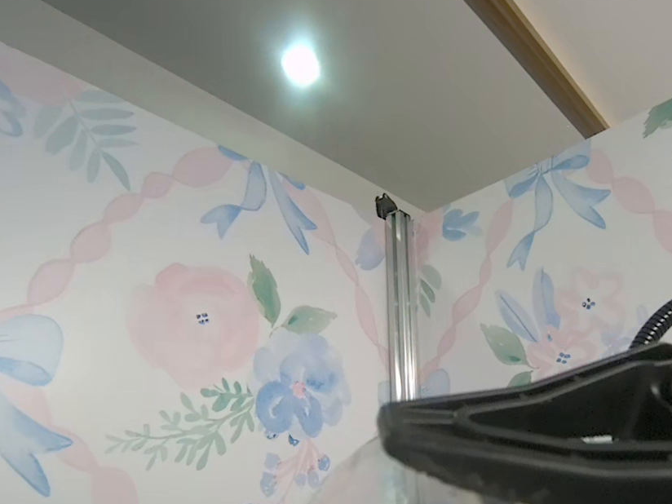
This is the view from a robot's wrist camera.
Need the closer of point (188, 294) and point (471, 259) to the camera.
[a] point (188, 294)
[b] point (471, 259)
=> a
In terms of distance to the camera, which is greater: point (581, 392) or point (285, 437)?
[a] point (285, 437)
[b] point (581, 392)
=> a
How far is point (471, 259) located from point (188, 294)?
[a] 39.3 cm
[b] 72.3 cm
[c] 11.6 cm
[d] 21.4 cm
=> a
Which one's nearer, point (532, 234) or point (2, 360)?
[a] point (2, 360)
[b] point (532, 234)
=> a
